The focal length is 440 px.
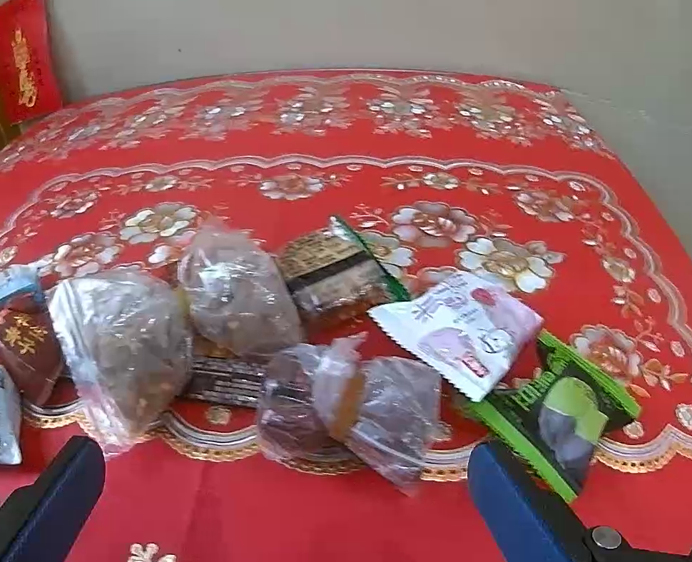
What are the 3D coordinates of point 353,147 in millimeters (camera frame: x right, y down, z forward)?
(9, -121, 388)

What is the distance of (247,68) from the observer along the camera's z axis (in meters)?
0.61

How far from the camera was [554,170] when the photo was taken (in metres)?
0.36

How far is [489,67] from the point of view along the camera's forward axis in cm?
57.8

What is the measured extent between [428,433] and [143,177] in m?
0.34

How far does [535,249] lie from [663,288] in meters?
0.10

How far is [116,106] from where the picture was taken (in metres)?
0.56

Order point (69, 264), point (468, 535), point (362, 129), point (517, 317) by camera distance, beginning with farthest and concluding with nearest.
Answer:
point (362, 129)
point (69, 264)
point (517, 317)
point (468, 535)

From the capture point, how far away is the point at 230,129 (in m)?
0.43

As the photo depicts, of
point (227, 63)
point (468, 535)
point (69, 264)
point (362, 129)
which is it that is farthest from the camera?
point (227, 63)

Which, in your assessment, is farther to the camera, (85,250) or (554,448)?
(85,250)

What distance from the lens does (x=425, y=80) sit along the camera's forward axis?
55.2 cm

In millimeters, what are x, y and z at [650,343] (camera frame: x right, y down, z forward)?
(181, 30, 211)

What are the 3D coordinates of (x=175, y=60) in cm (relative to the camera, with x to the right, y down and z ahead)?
(-25.7, -36.1, 60.5)

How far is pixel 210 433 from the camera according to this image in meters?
0.18

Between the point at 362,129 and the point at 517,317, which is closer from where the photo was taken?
the point at 517,317

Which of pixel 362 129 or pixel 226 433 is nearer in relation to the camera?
pixel 226 433

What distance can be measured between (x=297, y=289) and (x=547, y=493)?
0.15m

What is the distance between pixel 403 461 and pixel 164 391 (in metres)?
0.10

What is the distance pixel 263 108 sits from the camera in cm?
47.7

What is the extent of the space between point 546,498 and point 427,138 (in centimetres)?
36.9

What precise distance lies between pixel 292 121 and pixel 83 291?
1.036ft

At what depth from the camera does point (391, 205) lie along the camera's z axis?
312 millimetres
